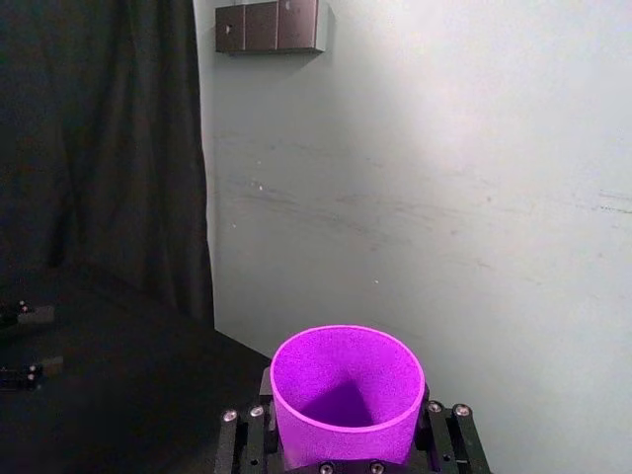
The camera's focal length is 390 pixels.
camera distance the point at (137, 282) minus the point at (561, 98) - 412 mm
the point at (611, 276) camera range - 566 mm
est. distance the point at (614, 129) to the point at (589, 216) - 123 mm
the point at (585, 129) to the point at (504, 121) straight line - 108 mm
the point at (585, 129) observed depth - 546 mm
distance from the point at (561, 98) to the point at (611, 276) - 271 mm
